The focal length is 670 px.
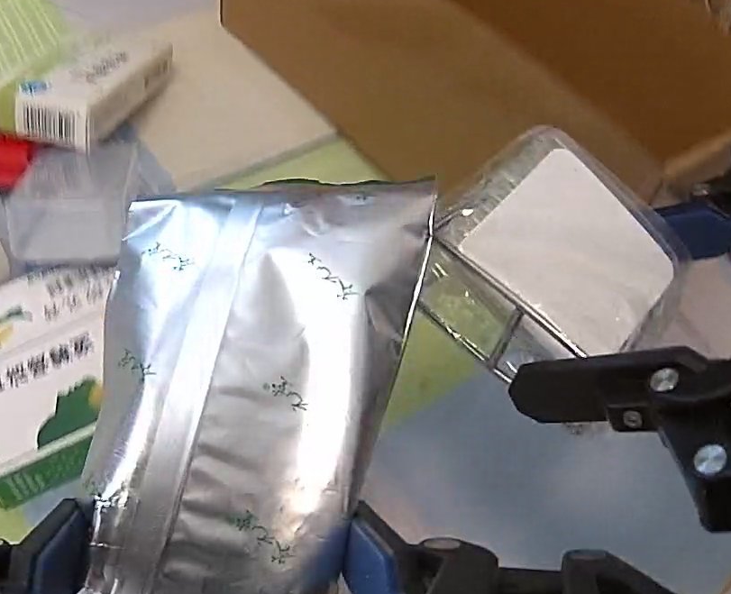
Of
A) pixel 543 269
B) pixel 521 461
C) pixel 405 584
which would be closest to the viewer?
pixel 405 584

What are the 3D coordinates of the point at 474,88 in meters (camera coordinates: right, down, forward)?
(0.054, -0.098, 0.307)

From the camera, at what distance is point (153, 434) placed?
0.433 feet

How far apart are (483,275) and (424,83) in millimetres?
179

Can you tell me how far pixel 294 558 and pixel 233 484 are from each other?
0.066 feet

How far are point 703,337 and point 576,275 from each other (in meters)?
0.254

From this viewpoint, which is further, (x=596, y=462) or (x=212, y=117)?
(x=212, y=117)

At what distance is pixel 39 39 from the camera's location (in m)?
0.429

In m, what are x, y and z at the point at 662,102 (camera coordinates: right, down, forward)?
(0.219, -0.140, 0.440)

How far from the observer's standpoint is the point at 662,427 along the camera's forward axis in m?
0.138

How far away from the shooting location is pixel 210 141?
392 mm

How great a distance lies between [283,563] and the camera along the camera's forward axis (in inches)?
5.09

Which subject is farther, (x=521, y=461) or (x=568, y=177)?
(x=521, y=461)

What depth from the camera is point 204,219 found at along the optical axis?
0.159m

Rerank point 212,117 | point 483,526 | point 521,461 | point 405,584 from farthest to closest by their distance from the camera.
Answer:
point 212,117 > point 521,461 > point 483,526 > point 405,584

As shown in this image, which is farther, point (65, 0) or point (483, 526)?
point (65, 0)

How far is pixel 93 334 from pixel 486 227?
0.173 m

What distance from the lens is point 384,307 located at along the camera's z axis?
5.96 inches

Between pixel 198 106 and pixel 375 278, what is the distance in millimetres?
301

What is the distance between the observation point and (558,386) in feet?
0.551

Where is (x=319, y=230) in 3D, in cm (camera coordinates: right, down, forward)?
(-1.0, -1.6, 15.6)

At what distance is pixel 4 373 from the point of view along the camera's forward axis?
0.812ft

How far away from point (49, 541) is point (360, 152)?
34.2cm
